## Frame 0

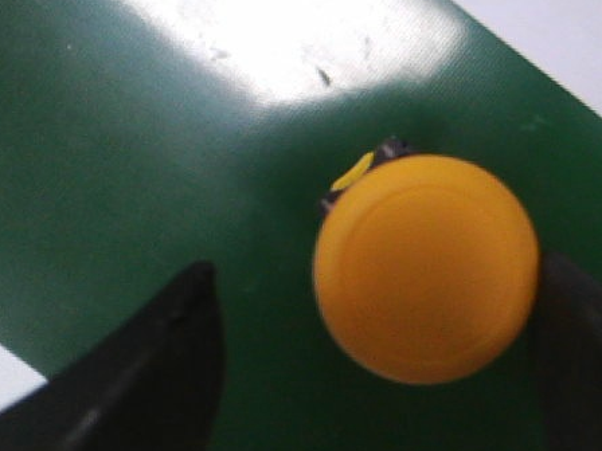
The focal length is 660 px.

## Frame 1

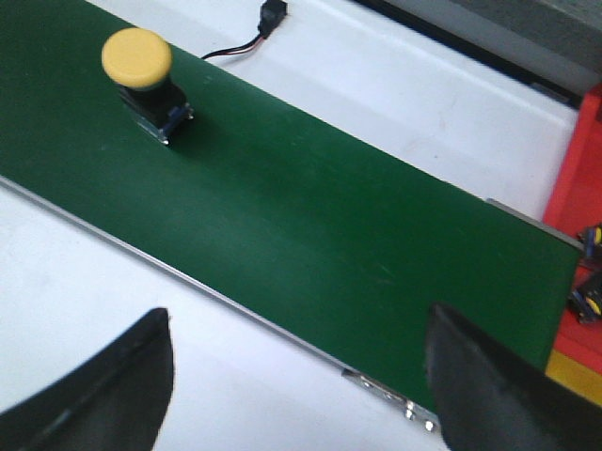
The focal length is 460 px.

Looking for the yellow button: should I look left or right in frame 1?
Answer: left
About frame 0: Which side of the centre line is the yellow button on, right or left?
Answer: right
